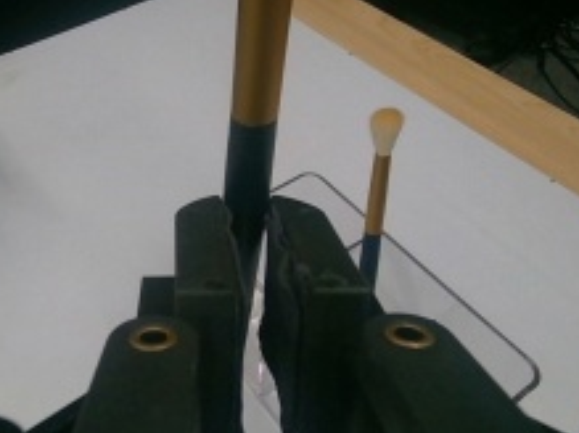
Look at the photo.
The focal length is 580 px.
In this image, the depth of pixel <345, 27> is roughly 0.59 m.
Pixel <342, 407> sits 0.08 m from the camera.
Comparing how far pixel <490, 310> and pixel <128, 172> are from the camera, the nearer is pixel <490, 310>.
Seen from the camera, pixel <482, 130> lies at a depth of 0.49 m.
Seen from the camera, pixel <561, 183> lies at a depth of 0.46 m.
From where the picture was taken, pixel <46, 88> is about 0.48 m away.
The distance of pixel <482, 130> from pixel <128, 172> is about 0.28 m.
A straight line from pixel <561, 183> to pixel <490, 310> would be 0.15 m long.
